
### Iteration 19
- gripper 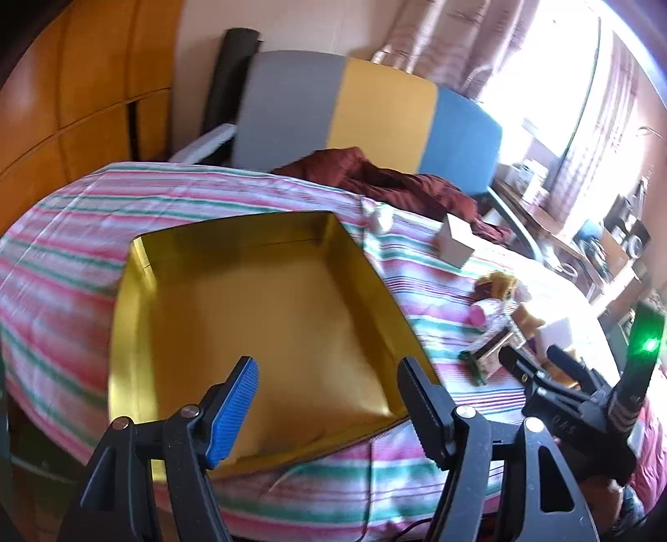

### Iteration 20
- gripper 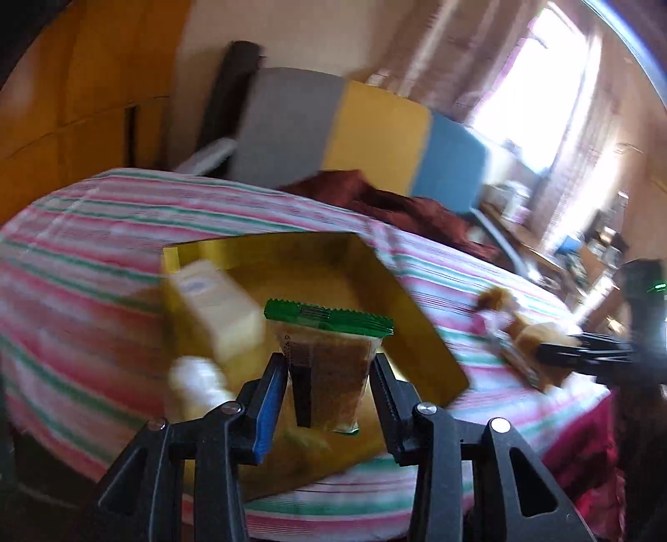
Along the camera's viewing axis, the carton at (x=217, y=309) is 21.6 cm out.
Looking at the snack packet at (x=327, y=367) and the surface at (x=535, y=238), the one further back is the surface at (x=535, y=238).
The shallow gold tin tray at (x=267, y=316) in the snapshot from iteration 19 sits 28.1 cm from the camera.
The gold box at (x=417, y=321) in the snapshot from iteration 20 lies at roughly 30.1 cm from the camera.
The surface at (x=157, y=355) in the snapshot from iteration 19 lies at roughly 21.9 cm from the camera.
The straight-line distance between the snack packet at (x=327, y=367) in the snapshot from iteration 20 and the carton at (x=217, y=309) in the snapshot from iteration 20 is 14.9 cm.
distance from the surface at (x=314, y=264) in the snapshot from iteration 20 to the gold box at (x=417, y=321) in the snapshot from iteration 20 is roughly 17.2 cm
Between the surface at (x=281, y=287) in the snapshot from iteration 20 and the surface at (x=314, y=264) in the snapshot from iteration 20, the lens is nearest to the surface at (x=281, y=287) in the snapshot from iteration 20.
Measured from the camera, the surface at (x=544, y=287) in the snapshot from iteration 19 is 50.2 cm away.
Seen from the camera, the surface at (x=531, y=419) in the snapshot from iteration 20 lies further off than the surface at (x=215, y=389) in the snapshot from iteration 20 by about 7.9 cm.
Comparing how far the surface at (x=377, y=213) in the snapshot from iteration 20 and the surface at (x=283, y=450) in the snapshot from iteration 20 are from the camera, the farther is the surface at (x=377, y=213) in the snapshot from iteration 20.
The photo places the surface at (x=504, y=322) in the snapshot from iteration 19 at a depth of 30.2 cm.
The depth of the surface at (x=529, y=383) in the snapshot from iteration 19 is 12.7 cm.
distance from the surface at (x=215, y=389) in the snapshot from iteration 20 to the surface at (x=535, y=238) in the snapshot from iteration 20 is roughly 188.4 cm
